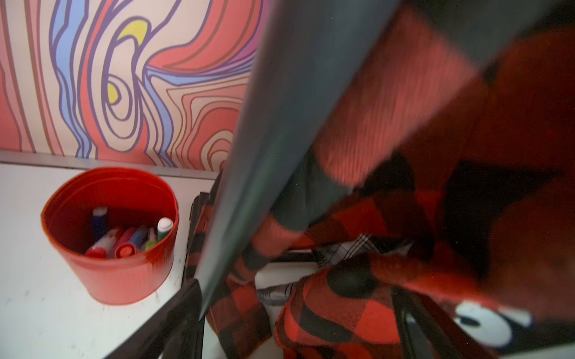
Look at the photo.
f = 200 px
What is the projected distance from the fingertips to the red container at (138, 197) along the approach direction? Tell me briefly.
Approximately 16.2 cm.
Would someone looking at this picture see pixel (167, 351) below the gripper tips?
Yes.
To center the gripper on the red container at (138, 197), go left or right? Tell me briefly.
Pretty sure it's left.
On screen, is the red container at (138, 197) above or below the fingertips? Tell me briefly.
The red container at (138, 197) appears above the fingertips in the photo.
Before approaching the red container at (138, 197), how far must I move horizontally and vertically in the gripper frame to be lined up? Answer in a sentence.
It's 19.7 cm to the left and 5.4 cm down in the gripper's frame.
